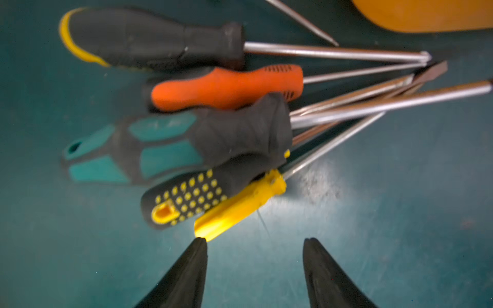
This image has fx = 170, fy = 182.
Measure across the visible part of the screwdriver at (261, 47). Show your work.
Actual size ≈ 19.1 cm
Edges: (59, 32), (427, 61)
Apparent size = sqrt((427 - 59)^2 + (61 - 32)^2) = 369 px
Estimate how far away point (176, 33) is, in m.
0.082
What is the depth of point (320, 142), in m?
0.118
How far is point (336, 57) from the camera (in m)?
0.103
